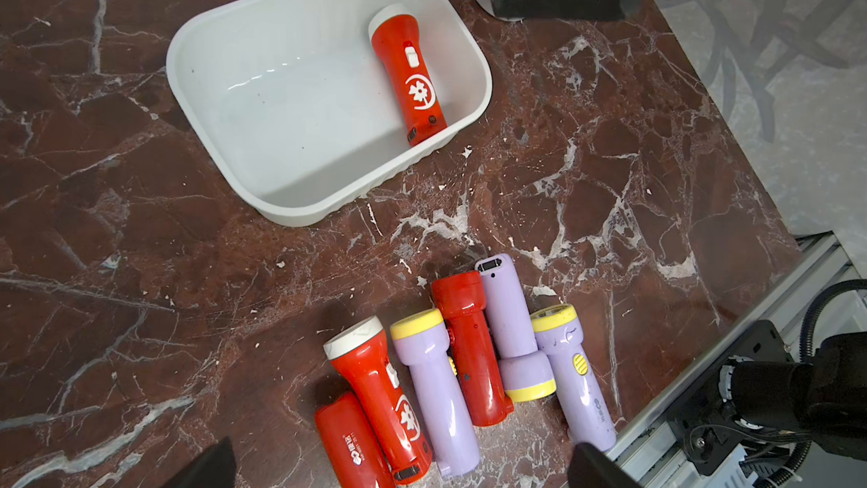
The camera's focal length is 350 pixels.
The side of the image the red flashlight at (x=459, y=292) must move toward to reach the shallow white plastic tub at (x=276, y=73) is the left.
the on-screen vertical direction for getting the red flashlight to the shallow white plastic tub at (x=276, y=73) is up
